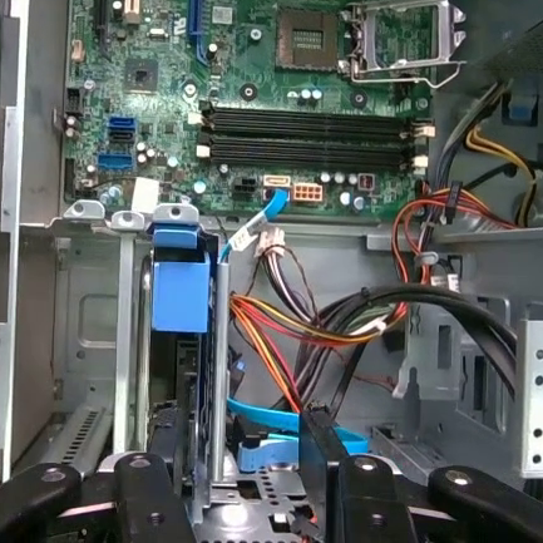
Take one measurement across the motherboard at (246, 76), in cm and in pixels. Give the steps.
Actual size: about 22.8 cm
Edge pixels: (68, 73), (415, 80)
Apparent size = sqrt((415 - 68)^2 + (80 - 73)^2) = 347 px
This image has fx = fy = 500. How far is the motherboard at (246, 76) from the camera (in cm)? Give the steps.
Distance from the camera = focal length * actual size / apparent size = 500 * 22.8 / 347 = 32.9 cm
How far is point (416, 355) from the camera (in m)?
0.292
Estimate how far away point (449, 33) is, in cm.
31.3
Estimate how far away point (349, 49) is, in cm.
33.3
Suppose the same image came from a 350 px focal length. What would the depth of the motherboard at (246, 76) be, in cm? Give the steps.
Distance from the camera = focal length * actual size / apparent size = 350 * 22.8 / 347 = 23.0 cm
